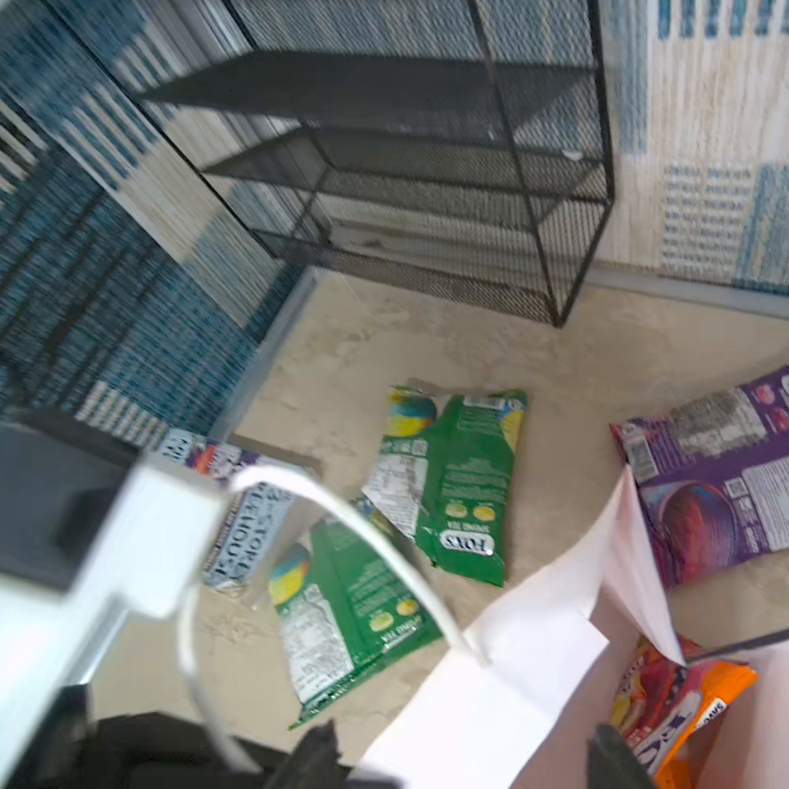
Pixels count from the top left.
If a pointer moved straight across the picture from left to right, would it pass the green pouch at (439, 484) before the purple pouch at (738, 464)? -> yes
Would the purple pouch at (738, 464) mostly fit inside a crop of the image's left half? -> no
